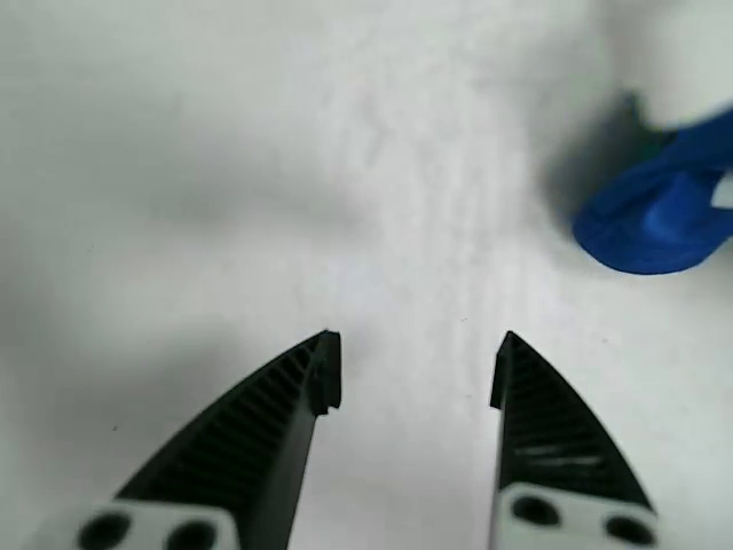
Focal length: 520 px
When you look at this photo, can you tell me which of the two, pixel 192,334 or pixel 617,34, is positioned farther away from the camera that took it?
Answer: Of pixel 192,334 and pixel 617,34, the more distant from the viewpoint is pixel 192,334.
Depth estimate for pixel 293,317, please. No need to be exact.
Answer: Measured from the camera, pixel 293,317 is 176 mm away.
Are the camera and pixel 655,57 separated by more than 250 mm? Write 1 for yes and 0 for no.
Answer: 0
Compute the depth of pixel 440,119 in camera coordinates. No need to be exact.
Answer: The range from the camera to pixel 440,119 is 148 mm.
